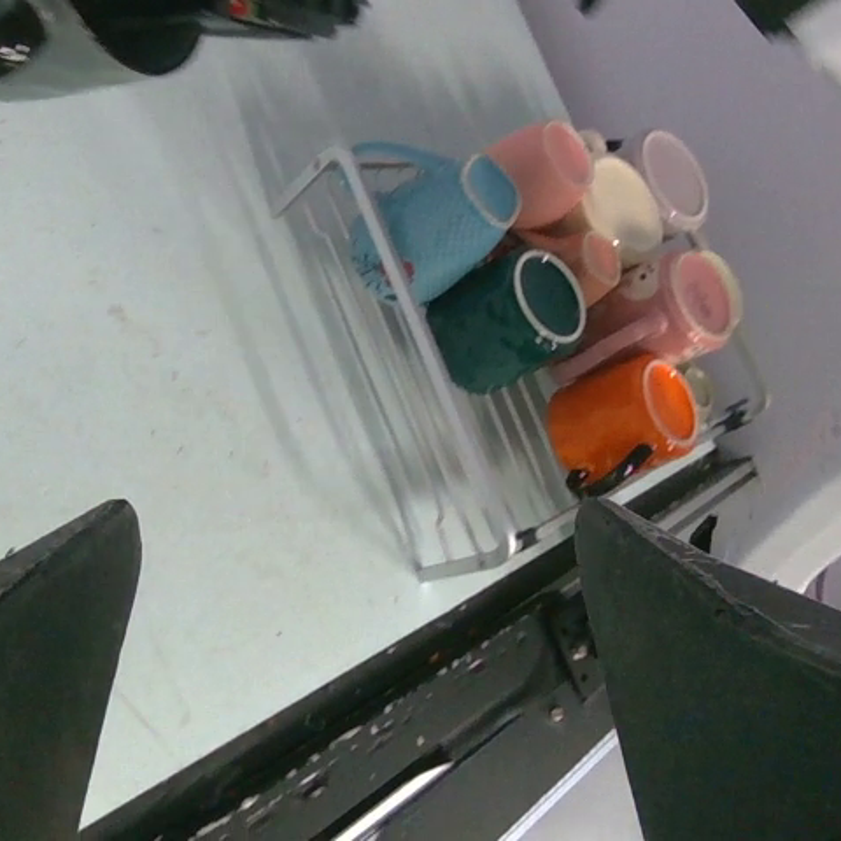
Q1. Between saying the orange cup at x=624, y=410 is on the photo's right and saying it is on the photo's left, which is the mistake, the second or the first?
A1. the second

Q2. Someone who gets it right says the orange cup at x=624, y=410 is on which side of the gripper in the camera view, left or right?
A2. right

